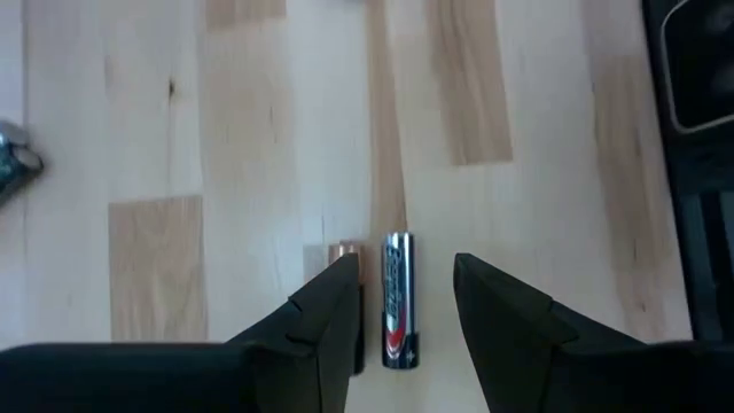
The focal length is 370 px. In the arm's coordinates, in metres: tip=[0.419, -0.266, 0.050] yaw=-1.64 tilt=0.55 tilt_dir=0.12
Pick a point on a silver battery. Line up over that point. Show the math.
Silver battery: at (395, 301)
Going straight down, the gripper lands at: (406, 276)
Gap right in the picture ≈ -0.004 m
Gap up in the picture ≈ -0.009 m
Picture right, in the arm's axes = (cos(yaw), sin(yaw)) = (cos(-1.64), sin(-1.64)) = (-0.069, -0.998)
Picture up, in the arm's axes = (-sin(yaw), cos(yaw)) = (0.998, -0.069)
Move = gap right × picture right + gap up × picture up = -0.004 × (-0.069, -0.998) + (-0.009) × (0.998, -0.069) = (-0.009, 0.005) m
Goal = tip + move = (0.419, -0.266) + (-0.009, 0.005) = (0.410, -0.261) m
Distance to move = √((-0.009)² + 0.005²) = 0.010 m
Lined up before moving (within 0.02 m)? 0.010 < 0.02, so yes
